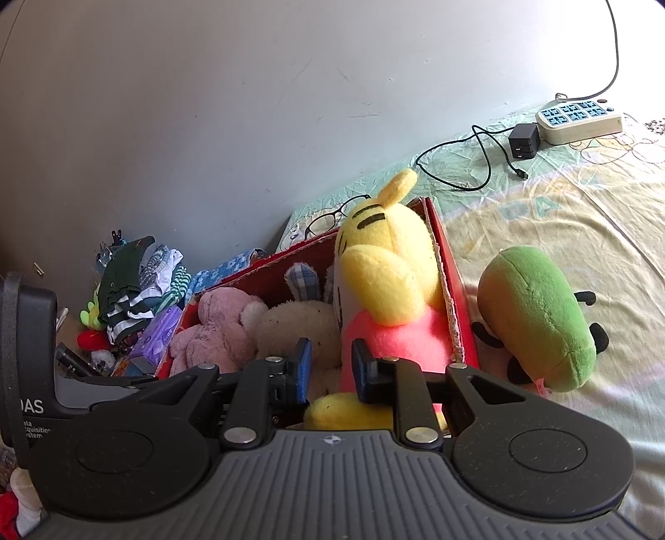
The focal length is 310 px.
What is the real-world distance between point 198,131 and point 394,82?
0.45 m

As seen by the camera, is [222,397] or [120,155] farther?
[120,155]

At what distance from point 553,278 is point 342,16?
1.859 ft

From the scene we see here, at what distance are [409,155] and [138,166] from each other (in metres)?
0.71

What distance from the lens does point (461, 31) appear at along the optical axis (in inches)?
16.83

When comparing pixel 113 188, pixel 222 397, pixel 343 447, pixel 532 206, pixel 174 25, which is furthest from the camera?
pixel 113 188

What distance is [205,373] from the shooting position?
0.275 feet

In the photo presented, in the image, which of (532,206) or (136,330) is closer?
(532,206)

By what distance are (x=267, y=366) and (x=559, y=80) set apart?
2.467 ft

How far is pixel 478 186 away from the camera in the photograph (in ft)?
1.39

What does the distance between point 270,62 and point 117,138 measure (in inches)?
19.02

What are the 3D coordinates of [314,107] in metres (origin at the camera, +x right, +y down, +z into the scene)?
(-0.043, -0.336, 0.579)

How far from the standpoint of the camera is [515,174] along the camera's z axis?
396 mm

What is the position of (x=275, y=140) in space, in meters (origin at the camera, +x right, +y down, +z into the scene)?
(-0.130, -0.287, 0.637)

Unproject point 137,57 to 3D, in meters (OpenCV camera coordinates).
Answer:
(-0.467, -0.504, 0.489)

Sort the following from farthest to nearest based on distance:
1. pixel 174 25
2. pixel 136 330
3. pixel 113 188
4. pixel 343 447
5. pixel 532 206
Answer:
pixel 113 188 → pixel 136 330 → pixel 174 25 → pixel 532 206 → pixel 343 447

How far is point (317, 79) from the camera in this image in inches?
21.17

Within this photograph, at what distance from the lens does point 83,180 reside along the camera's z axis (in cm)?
73.1

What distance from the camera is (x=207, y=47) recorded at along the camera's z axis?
1.608 feet

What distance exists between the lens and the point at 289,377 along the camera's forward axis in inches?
3.87

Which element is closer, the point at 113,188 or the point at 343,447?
the point at 343,447

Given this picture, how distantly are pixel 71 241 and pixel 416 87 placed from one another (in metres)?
1.33

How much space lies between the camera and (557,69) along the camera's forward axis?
423 mm
